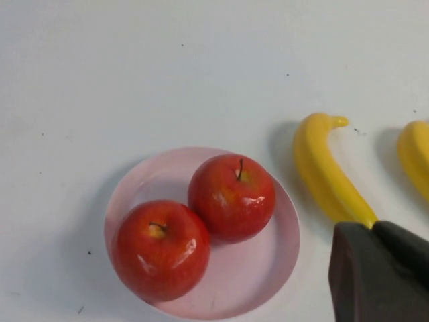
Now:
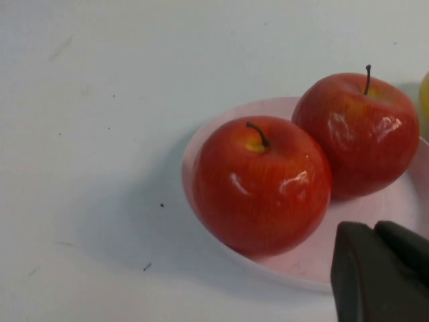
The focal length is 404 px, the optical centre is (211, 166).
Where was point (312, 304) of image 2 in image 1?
out of view
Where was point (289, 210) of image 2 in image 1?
[179, 281]
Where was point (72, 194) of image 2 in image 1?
[14, 245]
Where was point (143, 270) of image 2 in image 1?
[78, 312]
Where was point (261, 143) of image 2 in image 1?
[161, 229]
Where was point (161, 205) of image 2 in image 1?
[89, 253]
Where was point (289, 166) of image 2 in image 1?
[179, 251]
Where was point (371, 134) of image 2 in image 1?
[238, 216]
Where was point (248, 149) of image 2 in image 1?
[151, 236]
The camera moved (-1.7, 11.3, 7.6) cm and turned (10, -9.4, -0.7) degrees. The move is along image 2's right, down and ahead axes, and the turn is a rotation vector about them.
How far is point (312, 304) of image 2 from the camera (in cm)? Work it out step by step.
Match in image 1: out of view, so can't triangulate
Depth ≈ 22.7 cm
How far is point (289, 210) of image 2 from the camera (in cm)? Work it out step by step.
Match in image 1: (179, 281)
Lens distortion: small
With the camera's turn undone = (179, 281) rotated by (-10, 9.4, 0.7) degrees = (244, 362)
Parallax in y = 362 - 210 = 152 px
Pixels from centre = 362 - 166 = 196 px
Depth = (focal length * move down - pixels from centre * move ahead) / parallax = (404 * 11.3 - 196 * 7.6) / 152 = (4565.2 - 1489.6) / 152 = 3075.6 / 152 = 20.2 cm
